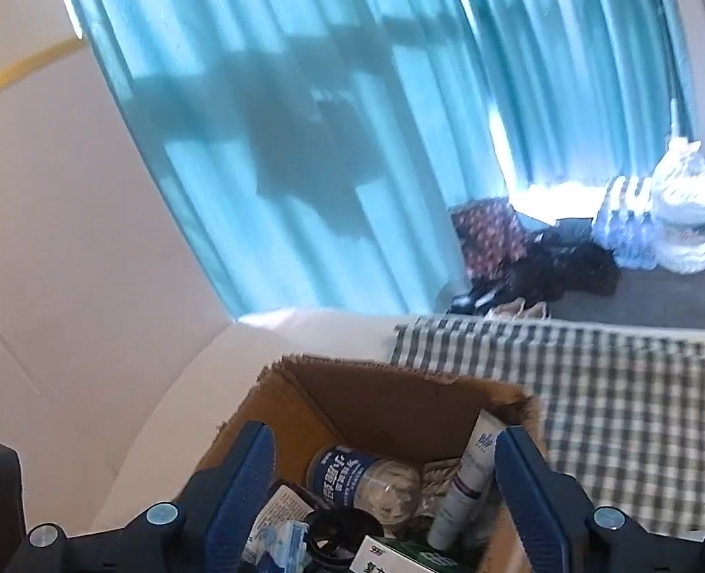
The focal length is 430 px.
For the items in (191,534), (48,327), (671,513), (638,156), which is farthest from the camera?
(638,156)

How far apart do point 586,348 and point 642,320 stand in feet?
3.340

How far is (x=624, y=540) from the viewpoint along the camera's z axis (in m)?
0.062

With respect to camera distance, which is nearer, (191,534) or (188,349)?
(191,534)

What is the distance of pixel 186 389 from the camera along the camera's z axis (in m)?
0.619

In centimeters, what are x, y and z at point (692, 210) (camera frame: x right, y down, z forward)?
(106.6, -26.8, 105.0)

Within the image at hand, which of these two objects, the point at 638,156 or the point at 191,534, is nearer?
the point at 191,534

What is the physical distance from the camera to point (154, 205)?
0.607m

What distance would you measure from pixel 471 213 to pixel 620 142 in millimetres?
814

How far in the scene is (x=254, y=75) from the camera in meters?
0.786

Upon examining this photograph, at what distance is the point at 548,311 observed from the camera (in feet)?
4.283

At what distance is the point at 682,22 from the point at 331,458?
1.873 m

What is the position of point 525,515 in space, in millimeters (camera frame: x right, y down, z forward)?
(41, 55, 88)

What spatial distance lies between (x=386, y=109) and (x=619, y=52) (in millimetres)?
1116

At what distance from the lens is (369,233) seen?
1.033m

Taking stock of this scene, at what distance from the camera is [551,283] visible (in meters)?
1.335

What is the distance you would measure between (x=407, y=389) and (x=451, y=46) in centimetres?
164.7

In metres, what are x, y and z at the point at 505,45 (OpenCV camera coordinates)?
(0.640, -1.066, 1.594)

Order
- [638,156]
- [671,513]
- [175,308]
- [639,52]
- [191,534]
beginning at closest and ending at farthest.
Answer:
[191,534], [671,513], [175,308], [639,52], [638,156]

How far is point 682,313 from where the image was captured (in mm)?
1069

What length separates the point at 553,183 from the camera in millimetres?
1889

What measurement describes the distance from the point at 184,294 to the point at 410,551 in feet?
1.784

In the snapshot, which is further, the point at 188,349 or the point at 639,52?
the point at 639,52
